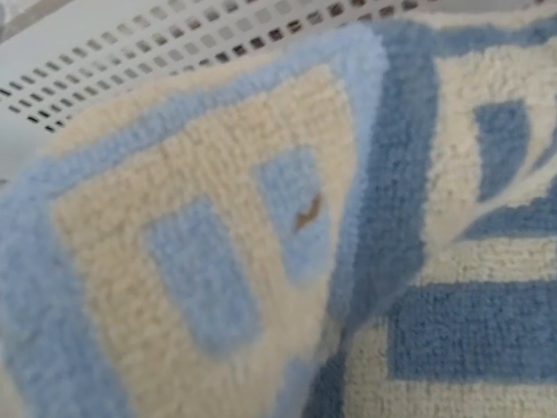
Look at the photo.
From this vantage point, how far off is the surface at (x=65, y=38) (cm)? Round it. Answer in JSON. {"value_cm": 22}
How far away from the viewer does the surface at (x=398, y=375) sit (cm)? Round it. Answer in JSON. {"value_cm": 9}
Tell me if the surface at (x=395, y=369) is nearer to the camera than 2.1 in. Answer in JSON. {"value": false}
